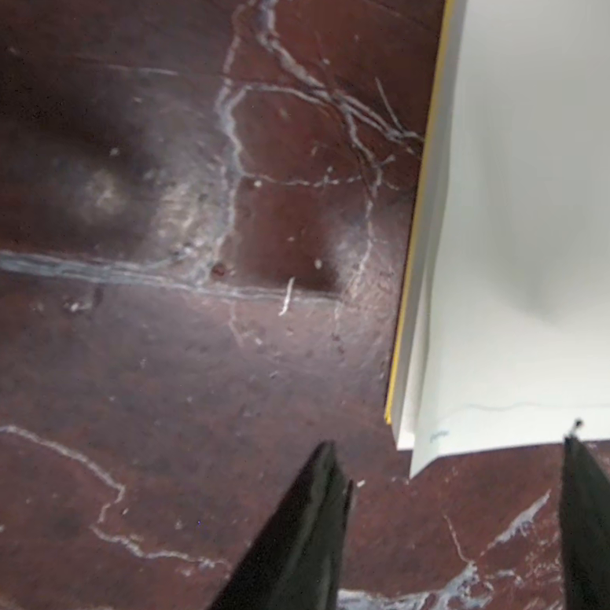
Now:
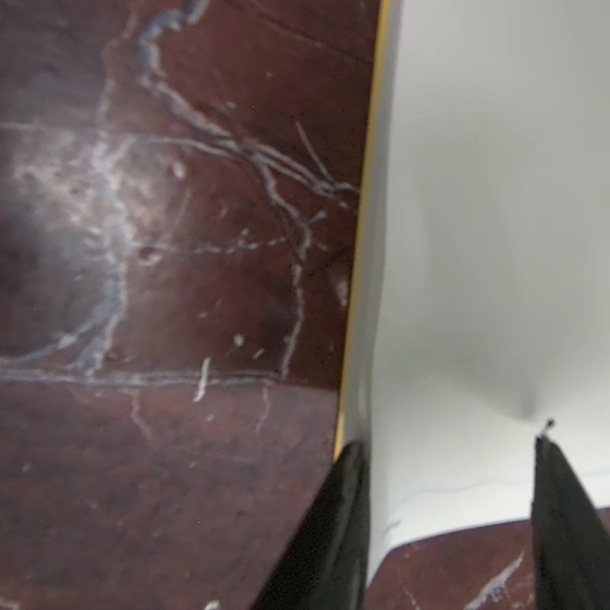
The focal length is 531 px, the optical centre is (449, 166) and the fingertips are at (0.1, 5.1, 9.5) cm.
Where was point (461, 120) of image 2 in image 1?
[509, 80]
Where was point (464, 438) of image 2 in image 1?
[506, 360]
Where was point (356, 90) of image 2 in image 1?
[424, 53]
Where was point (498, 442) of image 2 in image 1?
[535, 365]
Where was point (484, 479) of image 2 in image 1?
[522, 400]
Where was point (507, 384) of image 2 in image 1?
[543, 312]
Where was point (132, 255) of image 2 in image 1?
[241, 183]
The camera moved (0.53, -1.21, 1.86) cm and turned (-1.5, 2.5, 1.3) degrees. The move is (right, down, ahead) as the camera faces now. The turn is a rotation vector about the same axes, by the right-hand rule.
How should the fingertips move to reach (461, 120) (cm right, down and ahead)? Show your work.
Match in image 1: (509, 80)
Lens distortion: small
Without the rotation = (509, 80) rotated by (1.5, -2.5, -1.3) degrees = (484, 65)
Shift in y = 65 - 120 = -55 px
Pixels from centre = 65 - 166 = -101 px
Depth = (focal length · move down - pixels from centre · move ahead) / shift = (531 · (-1.21) - (-101) · 1.86) / (-55) = (-642.51 - (-187.86)) / (-55) = -454.65 / (-55) = 8.3 cm
Right of the camera = (x - centre x) · depth / focal length = (461 - 449) · 8.3 / 531 = 0.2 cm
Down from the camera = (y - centre y) · depth / focal length = (120 - 166) · 8.3 / 531 = -0.7 cm
Offset = (right, down, depth) - fingertips = (0.2, -0.7, 8.3) - (0.1, 5.1, 9.5) = (0.1, -5.8, -1.2) cm
Would the fingertips close on that exact spot? no
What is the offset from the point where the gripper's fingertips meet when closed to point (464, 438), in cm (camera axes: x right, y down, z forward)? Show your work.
Match in image 1: (506, 360)
Lens distortion: small
Without the rotation = (506, 360) rotated by (1.5, -2.5, -1.3) degrees = (486, 343)
Shift in y = 343 - 438 = -95 px
Pixels from centre = 343 - 166 = 177 px
Depth = (focal length · move down - pixels from centre · move ahead) / shift = (531 · (-1.21) - 177 · 1.86) / (-95) = (-642.51 - 329.22) / (-95) = -971.73 / (-95) = 10.2 cm
Right of the camera ≈ 0.3 cm
Down from the camera ≈ 4.9 cm
Offset = (right, down, depth) - fingertips = (0.3, 4.9, 10.2) - (0.1, 5.1, 9.5) = (0.2, -0.2, 0.7) cm
Would the fingertips close on that exact spot? maybe
